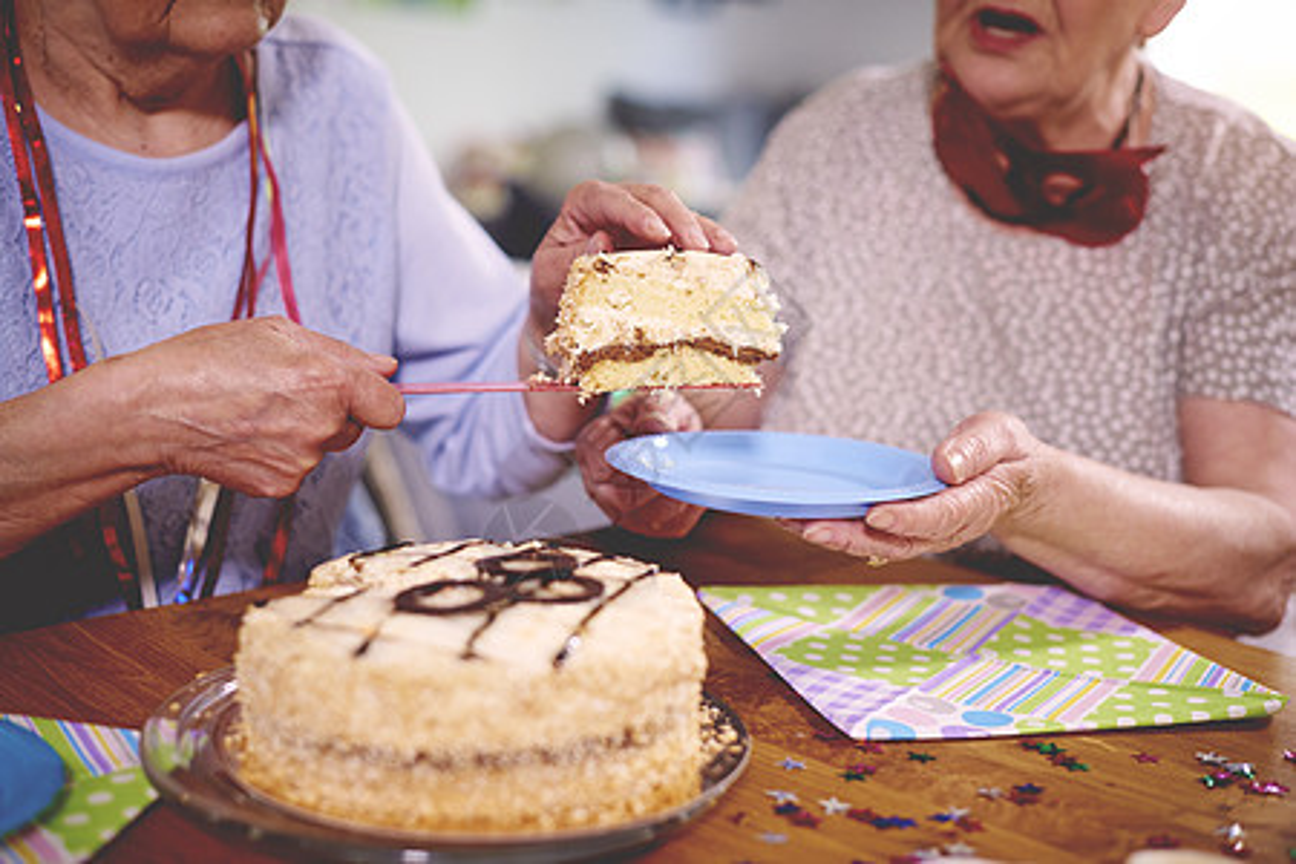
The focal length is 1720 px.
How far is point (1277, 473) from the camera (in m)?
1.017
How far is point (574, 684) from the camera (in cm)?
63.4
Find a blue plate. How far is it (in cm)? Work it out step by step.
Location: (776, 470)
Edges: (609, 462), (943, 485)
Size in the image = sqrt((943 - 609)**2 + (485 - 462)**2) = 335 px
True size ~ 17.5 cm
Depth = focal length * true size / size in the image = 1720 * 17.5 / 335 = 89.9 cm
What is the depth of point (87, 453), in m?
0.760
